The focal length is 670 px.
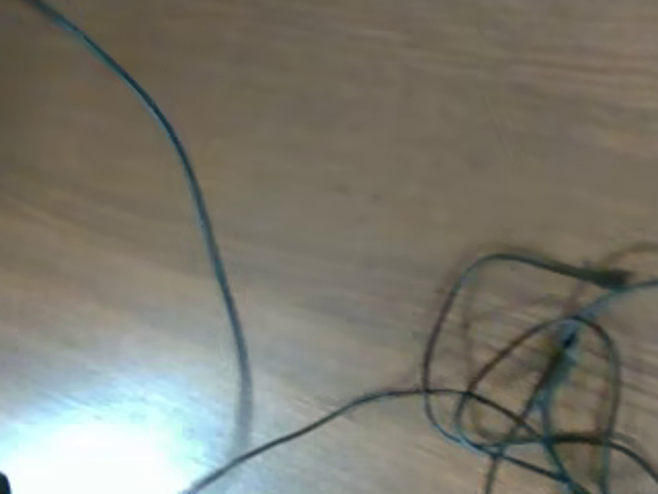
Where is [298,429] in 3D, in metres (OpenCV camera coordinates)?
(-0.021, 0.125, 0.452)

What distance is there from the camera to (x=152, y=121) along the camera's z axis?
20.56 inches

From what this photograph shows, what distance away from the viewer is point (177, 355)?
49.8 cm

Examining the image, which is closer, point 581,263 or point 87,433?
point 581,263

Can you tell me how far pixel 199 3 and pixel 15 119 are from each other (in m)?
0.206

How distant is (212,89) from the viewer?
50.0 cm

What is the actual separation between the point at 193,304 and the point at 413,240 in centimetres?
17.5

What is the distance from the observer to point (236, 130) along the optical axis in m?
0.489

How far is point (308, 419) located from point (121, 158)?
10.00 inches

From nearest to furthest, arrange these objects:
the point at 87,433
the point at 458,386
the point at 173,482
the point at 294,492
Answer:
the point at 458,386, the point at 294,492, the point at 173,482, the point at 87,433

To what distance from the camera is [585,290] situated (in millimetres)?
380

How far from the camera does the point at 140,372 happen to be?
1.682 feet

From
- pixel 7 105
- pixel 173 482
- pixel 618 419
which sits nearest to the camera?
pixel 618 419

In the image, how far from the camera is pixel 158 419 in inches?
19.78

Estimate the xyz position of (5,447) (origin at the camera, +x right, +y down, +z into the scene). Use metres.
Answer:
(-0.278, 0.173, 0.570)

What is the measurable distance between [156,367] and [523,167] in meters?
0.304

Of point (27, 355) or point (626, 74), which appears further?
point (27, 355)

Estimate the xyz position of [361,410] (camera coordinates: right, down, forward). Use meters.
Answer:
(0.022, 0.108, 0.433)

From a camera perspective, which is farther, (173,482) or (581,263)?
(173,482)

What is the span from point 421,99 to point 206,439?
0.284 metres

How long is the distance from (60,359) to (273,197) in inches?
9.24

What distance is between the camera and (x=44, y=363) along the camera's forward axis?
1.822 feet

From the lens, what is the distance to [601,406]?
371mm
